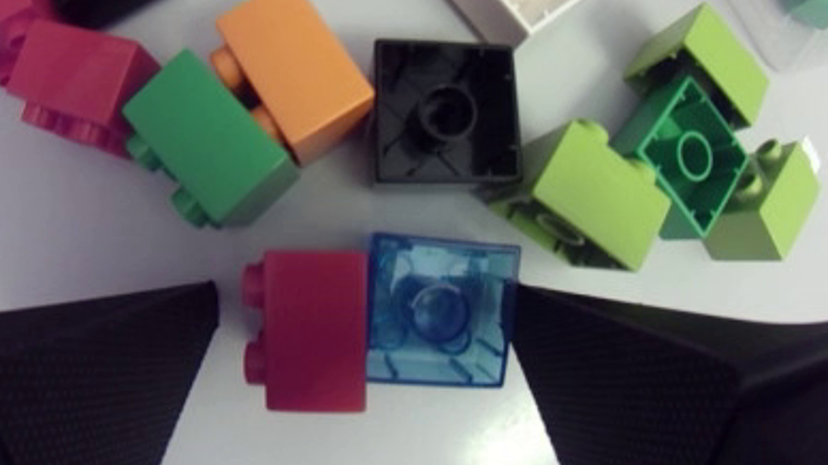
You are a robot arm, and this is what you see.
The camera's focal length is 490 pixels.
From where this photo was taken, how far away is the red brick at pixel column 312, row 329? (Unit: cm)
8.6 centimeters

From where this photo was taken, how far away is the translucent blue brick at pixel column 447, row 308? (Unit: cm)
9.5 centimeters

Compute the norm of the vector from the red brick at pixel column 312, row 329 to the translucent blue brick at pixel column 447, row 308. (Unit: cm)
2.8 centimeters

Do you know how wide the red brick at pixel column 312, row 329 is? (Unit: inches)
0.8 inches

